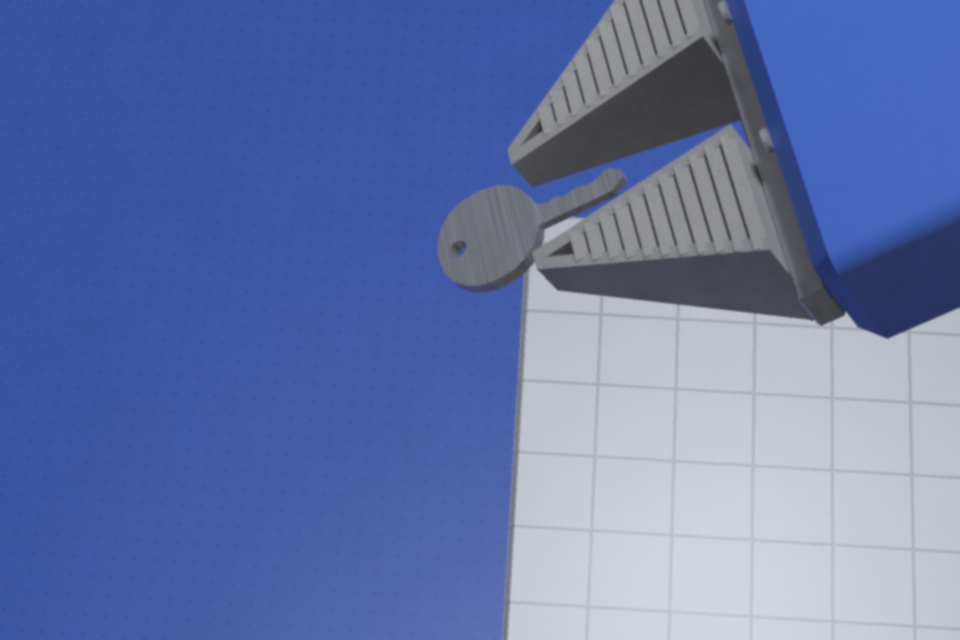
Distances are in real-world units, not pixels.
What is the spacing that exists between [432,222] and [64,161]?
0.263 metres

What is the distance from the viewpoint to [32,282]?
1613mm

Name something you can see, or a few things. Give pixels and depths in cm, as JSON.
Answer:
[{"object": "key", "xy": [509, 230], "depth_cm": 49.1}]

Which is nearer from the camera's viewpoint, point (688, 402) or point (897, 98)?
point (897, 98)

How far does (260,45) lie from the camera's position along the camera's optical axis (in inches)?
66.80

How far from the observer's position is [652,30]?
0.482 metres

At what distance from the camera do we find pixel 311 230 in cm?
163.1

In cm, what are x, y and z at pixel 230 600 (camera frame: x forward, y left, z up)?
(151.4, 16.0, -18.0)

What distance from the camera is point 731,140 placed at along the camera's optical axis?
457mm

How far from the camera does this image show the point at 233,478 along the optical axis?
155.0 cm

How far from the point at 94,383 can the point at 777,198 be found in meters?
1.168

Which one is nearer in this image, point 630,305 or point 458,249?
point 458,249

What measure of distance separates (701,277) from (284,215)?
119.0 centimetres

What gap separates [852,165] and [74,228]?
1.242m

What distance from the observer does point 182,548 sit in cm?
152.9

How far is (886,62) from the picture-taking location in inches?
17.58

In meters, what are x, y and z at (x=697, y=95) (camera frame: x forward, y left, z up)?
(0.487, -0.045, 0.046)

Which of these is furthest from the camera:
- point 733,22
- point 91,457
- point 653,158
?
point 653,158
